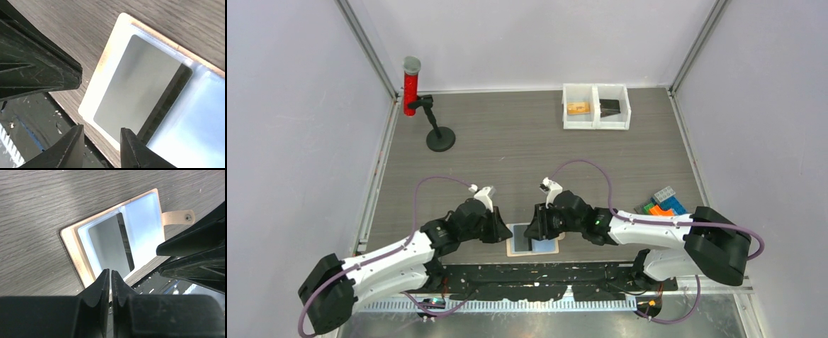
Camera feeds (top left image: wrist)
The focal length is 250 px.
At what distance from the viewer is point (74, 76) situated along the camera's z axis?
6.85 inches

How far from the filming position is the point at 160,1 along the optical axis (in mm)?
187

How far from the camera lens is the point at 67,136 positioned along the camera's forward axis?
12.1cm

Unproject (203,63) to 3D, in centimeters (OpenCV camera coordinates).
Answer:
(6.0, -1.3, 16.6)

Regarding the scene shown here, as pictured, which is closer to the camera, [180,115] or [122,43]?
[180,115]

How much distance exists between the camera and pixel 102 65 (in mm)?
222

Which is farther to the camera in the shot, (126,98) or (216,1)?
(126,98)

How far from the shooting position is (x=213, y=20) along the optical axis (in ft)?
0.540

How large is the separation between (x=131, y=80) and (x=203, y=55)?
0.195ft

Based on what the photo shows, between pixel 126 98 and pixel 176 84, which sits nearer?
pixel 176 84

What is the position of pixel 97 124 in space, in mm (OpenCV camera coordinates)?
(-14, 39, 232)

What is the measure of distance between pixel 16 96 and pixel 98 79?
0.078 metres

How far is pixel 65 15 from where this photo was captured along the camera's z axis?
0.253 meters

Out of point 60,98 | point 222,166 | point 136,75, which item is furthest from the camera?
point 60,98

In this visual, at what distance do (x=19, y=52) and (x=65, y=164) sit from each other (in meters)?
0.094

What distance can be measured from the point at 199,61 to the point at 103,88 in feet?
0.291

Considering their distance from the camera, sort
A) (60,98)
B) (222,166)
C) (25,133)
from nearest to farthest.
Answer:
(222,166)
(60,98)
(25,133)

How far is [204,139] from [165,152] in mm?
33

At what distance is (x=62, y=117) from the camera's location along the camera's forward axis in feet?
0.876

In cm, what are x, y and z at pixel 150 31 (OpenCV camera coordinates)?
(2.8, -3.9, 19.1)

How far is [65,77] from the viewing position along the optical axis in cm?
17.3

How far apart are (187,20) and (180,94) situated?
5.1cm

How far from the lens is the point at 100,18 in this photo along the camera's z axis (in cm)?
22.4
